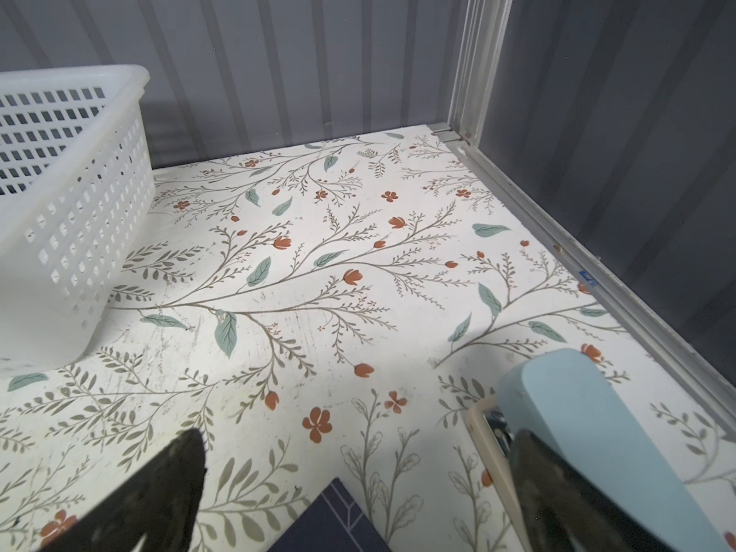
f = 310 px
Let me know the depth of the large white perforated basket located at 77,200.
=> Approx. 18.1cm
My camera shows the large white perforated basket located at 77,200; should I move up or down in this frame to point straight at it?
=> Up
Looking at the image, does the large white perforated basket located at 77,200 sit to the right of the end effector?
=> No
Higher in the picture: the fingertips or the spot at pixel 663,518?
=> The fingertips
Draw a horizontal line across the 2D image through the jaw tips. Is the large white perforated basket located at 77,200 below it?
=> No
